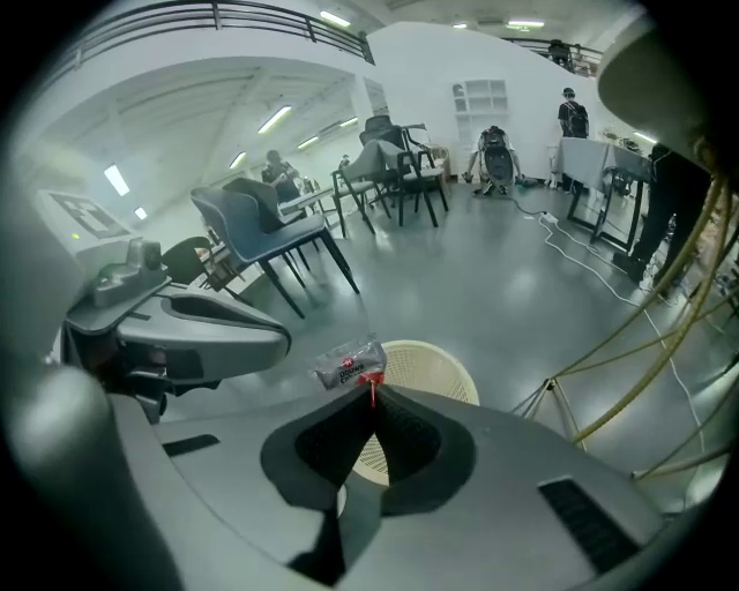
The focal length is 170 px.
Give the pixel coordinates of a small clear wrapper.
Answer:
[350,367]

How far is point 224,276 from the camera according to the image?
1487mm

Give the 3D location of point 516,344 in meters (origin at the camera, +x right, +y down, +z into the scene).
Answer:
(0.559, 0.181, 0.555)

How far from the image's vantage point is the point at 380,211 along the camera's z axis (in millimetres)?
2206

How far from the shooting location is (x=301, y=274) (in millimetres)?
1425

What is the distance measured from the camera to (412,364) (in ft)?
1.315

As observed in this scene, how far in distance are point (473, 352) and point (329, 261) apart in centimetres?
126.1

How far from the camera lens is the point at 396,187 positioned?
2.315 metres

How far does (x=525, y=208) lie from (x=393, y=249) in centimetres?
165.2

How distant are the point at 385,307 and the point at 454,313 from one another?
1.115ft

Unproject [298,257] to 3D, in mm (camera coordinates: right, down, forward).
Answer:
(-764, -412, 1677)

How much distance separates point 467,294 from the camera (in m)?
0.807

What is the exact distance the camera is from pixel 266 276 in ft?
5.371

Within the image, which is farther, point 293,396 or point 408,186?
point 408,186

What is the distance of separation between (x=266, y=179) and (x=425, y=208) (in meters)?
2.352

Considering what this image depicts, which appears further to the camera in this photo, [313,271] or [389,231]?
[389,231]

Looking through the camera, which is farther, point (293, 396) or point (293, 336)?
point (293, 336)

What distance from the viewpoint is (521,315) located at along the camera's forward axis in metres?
0.634
